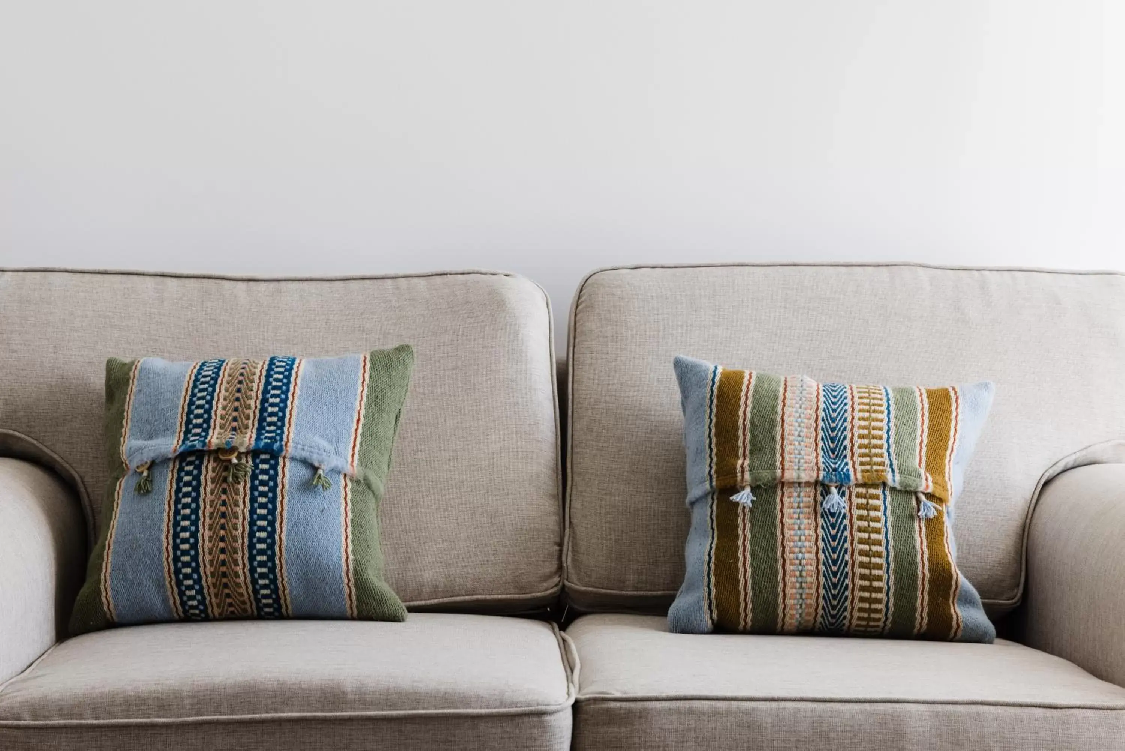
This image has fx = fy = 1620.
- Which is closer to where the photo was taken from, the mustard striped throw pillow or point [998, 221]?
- The mustard striped throw pillow is closer to the camera.
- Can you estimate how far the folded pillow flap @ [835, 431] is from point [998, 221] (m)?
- Around 0.9 meters, point to point.
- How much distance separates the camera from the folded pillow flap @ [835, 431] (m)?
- I'd say 2.4 meters.
